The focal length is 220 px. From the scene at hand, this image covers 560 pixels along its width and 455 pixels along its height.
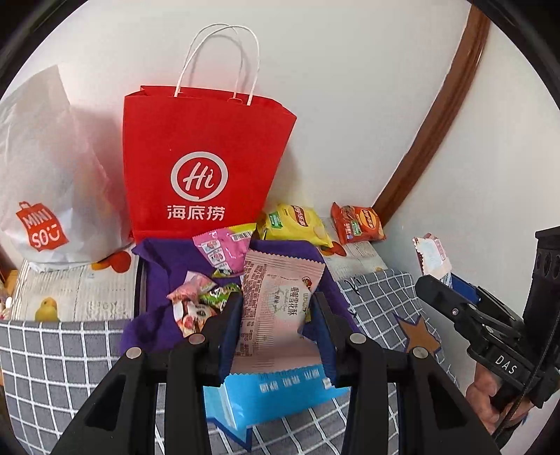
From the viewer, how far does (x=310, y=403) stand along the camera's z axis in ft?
0.656

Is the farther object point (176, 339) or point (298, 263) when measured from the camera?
point (176, 339)

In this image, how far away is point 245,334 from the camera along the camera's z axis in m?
0.104

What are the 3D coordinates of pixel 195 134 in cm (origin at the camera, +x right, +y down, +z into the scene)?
(-10.2, -13.7, 23.5)

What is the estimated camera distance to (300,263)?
126 mm

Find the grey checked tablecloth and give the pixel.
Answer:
[53, 354]

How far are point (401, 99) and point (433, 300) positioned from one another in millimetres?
518

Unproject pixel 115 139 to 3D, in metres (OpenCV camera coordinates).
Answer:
(-0.273, -0.177, 0.258)

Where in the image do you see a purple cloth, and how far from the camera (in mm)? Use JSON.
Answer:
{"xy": [168, 259], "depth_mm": 336}

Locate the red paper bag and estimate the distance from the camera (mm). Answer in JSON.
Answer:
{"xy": [207, 167], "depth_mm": 278}

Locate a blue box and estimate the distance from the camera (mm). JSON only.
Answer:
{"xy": [277, 396], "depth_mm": 197}

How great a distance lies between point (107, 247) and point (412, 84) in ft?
2.472

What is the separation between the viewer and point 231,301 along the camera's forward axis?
10.6cm

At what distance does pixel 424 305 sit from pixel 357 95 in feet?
1.946

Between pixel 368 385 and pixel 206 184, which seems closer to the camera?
pixel 368 385

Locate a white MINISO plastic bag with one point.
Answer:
(42, 195)

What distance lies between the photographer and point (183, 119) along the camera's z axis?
0.702 ft

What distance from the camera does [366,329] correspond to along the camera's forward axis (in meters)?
0.364

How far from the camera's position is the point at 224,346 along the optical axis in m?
0.076

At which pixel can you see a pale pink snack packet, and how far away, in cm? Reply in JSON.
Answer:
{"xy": [277, 301], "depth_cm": 10.8}

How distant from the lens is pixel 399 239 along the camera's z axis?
623mm

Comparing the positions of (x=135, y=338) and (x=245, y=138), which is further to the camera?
(x=245, y=138)

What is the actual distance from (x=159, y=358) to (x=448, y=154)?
0.717 meters
